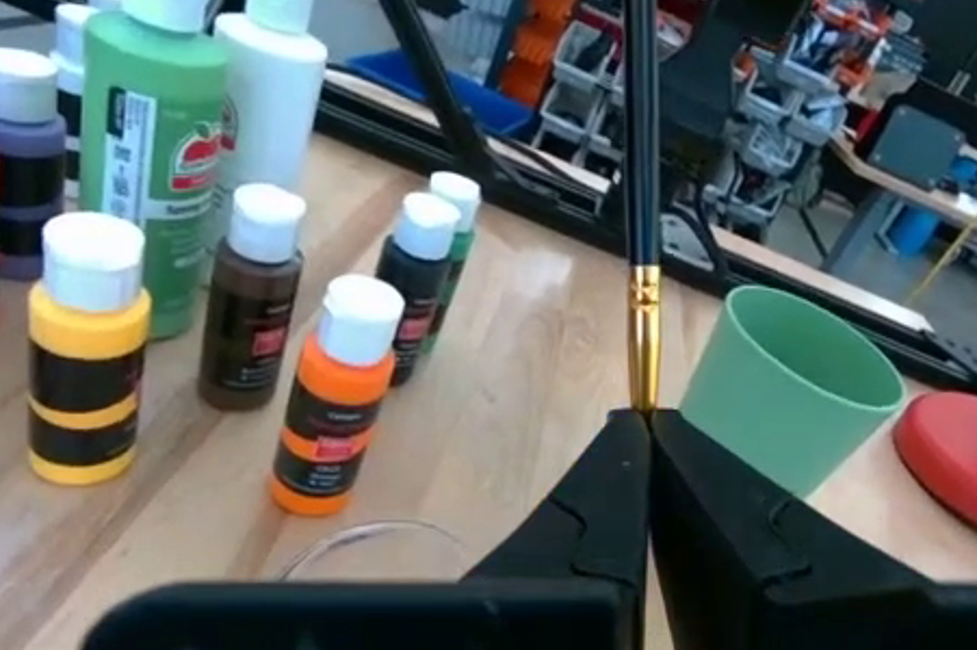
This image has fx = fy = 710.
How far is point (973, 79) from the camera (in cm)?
394.6
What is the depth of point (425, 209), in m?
0.319
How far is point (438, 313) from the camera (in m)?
0.377
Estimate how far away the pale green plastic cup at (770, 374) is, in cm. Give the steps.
True span ≈ 7.4 cm
Opposite edges: (714, 334), (864, 441)
Apparent span = sqrt((864 - 714)^2 + (441 - 334)^2) = 184 px
Depth = focal length * true span / apparent span = 710 * 7.4 / 184 = 28.6 cm
